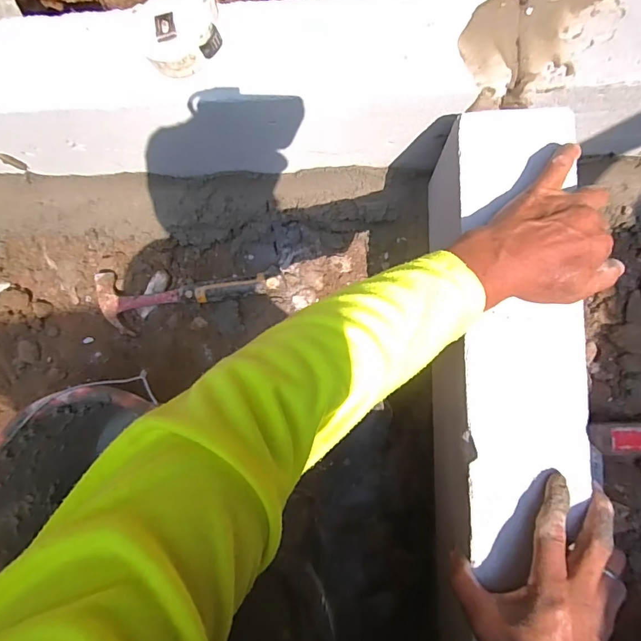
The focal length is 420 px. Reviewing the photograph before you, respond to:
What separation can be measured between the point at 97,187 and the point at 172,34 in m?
0.31

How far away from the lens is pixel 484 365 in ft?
1.20

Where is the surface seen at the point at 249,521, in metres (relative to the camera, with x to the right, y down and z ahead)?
(-0.031, 0.087, 0.190)

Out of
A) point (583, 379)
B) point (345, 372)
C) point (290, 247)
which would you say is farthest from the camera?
point (290, 247)

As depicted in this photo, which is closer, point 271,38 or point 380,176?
point 271,38

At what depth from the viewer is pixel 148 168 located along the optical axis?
554 mm

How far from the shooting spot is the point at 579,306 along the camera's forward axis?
0.35 meters

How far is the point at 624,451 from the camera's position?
0.55 m

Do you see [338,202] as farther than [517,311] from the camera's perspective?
Yes

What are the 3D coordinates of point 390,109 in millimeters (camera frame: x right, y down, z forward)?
(74, -224, 426)

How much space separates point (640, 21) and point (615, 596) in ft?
1.56

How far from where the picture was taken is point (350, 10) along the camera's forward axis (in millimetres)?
377

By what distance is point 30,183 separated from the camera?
23.08 inches

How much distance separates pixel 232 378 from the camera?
0.739 ft

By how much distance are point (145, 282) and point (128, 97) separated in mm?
322

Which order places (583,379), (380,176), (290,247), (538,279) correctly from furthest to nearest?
(290,247), (380,176), (583,379), (538,279)

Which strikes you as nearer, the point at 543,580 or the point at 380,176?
the point at 543,580

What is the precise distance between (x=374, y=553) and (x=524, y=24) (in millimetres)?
644

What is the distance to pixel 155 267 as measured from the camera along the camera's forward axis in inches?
25.95

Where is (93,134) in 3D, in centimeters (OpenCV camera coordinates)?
(-25.5, -21.1, 46.2)

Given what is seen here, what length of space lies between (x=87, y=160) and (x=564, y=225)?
0.54 metres

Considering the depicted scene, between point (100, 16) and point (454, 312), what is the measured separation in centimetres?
44.3

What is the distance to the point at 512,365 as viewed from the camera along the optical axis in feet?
1.20
